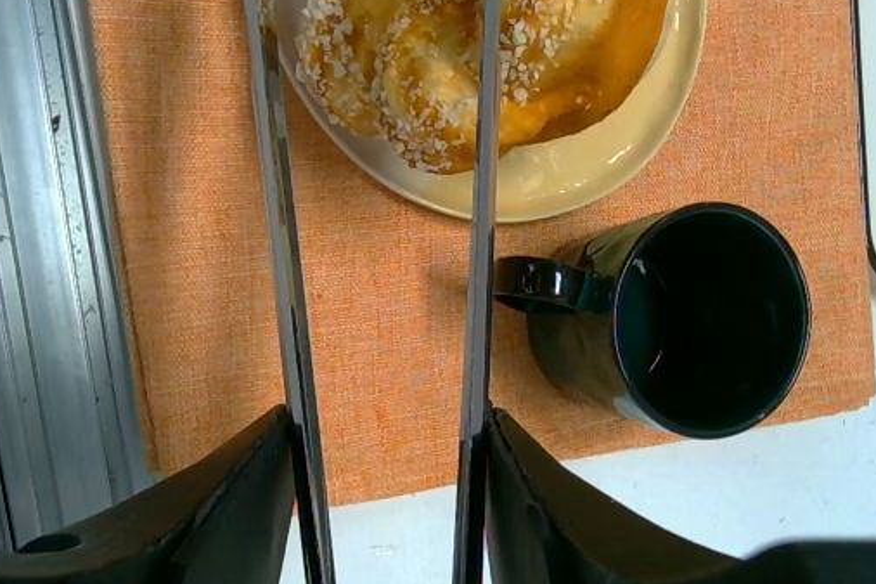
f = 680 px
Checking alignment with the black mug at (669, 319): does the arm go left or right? Right.
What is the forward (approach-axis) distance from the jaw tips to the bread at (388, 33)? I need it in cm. 11.5 centimetres.
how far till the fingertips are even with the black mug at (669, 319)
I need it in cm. 13.9 centimetres.
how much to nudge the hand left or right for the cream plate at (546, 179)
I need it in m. Right: 0.064 metres.
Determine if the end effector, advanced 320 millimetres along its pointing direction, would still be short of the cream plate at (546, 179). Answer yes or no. No.
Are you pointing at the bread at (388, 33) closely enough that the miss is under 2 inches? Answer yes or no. Yes.
